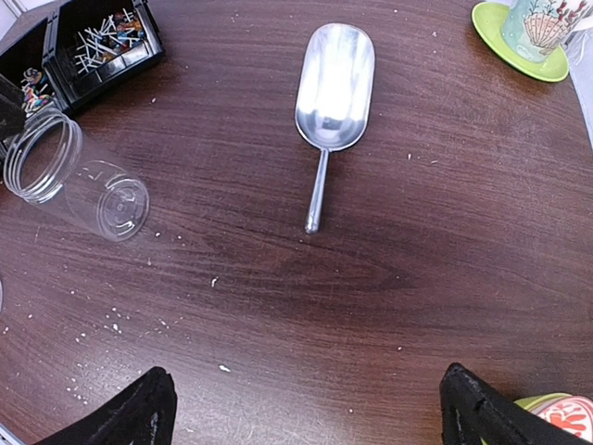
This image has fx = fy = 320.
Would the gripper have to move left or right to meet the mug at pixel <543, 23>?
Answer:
Right.
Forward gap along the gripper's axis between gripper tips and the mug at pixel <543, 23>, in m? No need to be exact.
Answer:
0.24 meters.
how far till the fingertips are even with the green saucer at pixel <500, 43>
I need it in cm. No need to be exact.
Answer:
30 centimeters.
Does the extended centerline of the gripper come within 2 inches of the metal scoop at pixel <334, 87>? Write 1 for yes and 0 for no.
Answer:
0
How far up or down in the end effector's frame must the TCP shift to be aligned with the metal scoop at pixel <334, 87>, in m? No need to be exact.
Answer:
0.09 meters up.
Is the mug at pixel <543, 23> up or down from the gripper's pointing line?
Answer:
Up.
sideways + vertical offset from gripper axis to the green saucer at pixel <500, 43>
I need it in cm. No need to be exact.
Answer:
25 centimeters to the right, 17 centimeters up.
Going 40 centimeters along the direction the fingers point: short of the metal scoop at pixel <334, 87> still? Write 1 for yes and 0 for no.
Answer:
0
